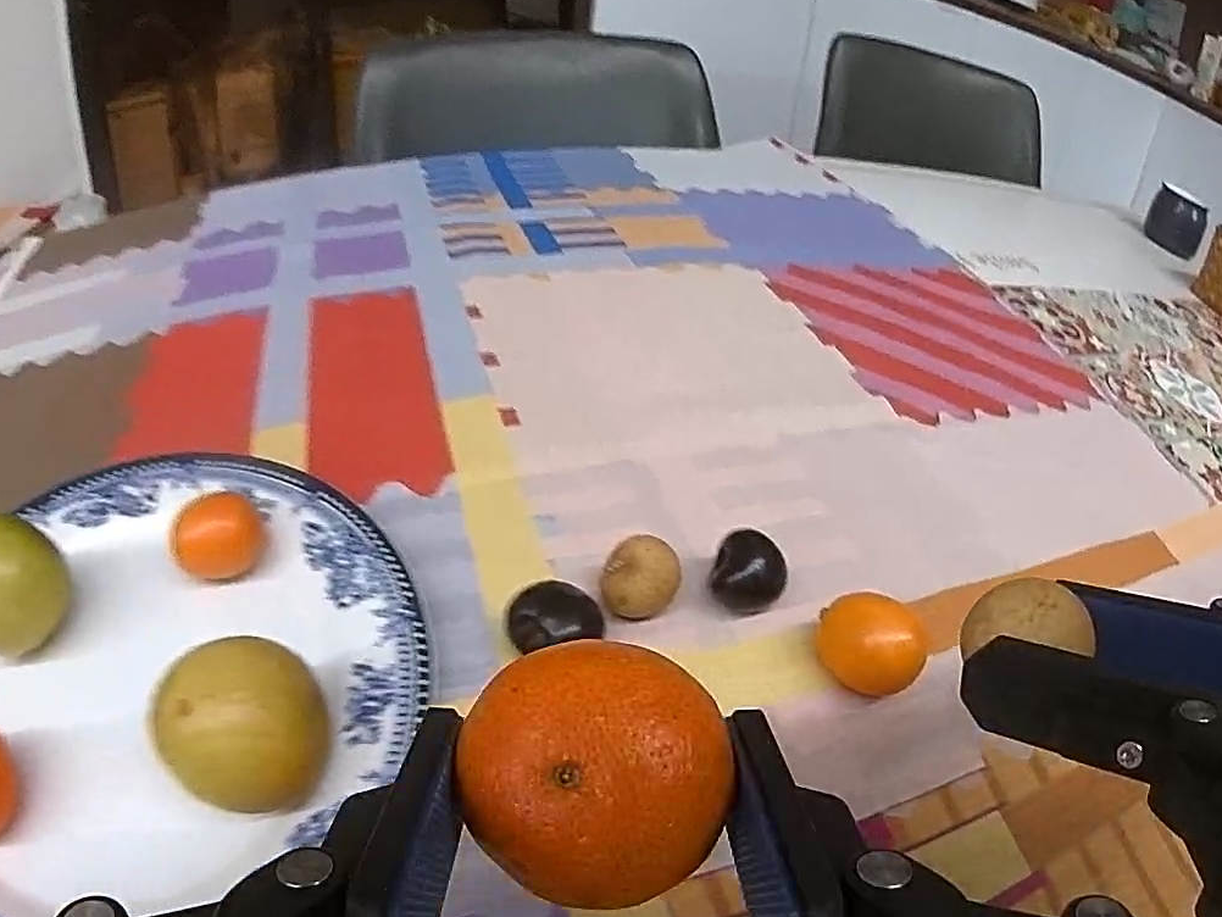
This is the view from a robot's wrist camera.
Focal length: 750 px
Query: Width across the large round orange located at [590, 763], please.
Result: 40 millimeters, roughly.
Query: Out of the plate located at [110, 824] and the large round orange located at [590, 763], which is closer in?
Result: The large round orange is closer.
